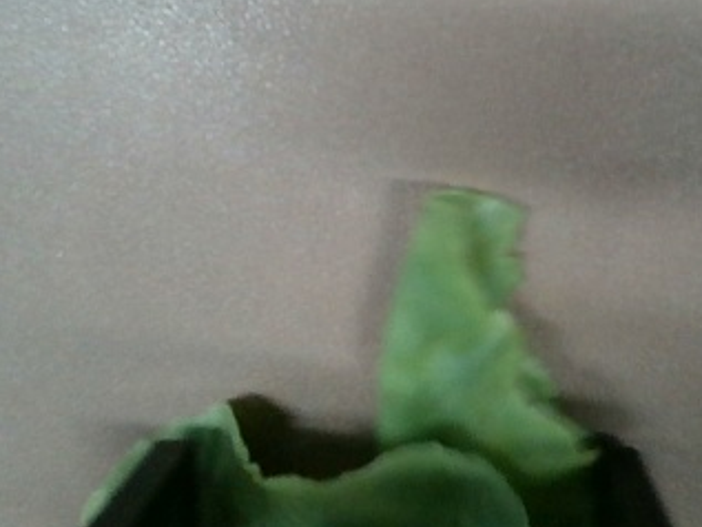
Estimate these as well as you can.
Q1. Give the depth of the leaf at pixel <399, 523> relative to the camera.
A: 14.1 cm
B: 8.1 cm
C: 2.6 cm
D: 4.6 cm
A1. A

Q2. Camera-to-surface at <490, 187> range?
A: 42.2 cm
B: 14.1 cm
C: 24.4 cm
A2. B

Q3. Depth of the surface at <397, 448> from the viewer?
A: 6.7 cm
B: 14.4 cm
A3. B

